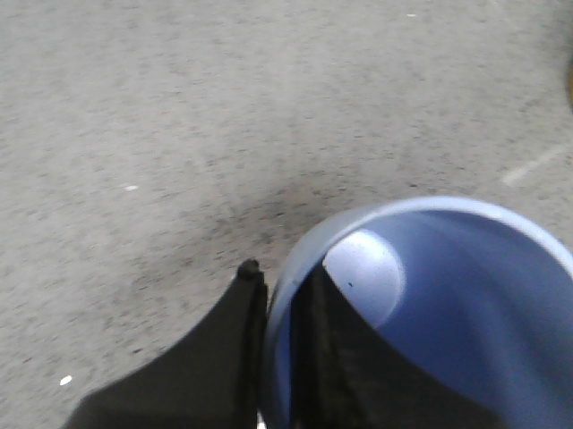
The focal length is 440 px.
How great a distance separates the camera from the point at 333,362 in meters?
0.072

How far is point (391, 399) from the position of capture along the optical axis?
6.1cm

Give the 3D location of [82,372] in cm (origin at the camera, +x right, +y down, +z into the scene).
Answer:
(-11.9, 10.4, 25.9)

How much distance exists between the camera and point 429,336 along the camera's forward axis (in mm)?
160

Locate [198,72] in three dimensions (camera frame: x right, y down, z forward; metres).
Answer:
(-0.061, -0.083, 0.301)

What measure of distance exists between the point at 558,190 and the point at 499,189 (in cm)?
3.6

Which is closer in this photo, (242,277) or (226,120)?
(242,277)

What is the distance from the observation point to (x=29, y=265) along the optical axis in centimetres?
27.4

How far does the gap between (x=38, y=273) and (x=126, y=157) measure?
89mm

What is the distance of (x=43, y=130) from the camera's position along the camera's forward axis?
0.294 m

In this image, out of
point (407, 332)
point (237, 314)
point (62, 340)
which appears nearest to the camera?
point (237, 314)

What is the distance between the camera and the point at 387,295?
7.15 inches

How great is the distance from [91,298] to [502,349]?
22.8 centimetres

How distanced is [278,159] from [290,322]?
0.178 meters

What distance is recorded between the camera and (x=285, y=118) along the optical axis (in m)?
0.291

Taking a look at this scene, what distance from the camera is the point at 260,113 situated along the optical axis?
0.959ft

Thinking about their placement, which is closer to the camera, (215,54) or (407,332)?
(407,332)

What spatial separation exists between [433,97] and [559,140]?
82mm

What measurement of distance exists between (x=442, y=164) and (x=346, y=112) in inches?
2.77

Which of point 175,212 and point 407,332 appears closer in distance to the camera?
point 407,332

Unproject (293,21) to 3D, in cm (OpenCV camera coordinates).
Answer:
(0.4, -12.1, 30.8)

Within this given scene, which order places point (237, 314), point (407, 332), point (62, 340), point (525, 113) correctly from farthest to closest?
point (525, 113), point (62, 340), point (407, 332), point (237, 314)

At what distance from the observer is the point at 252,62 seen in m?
0.301
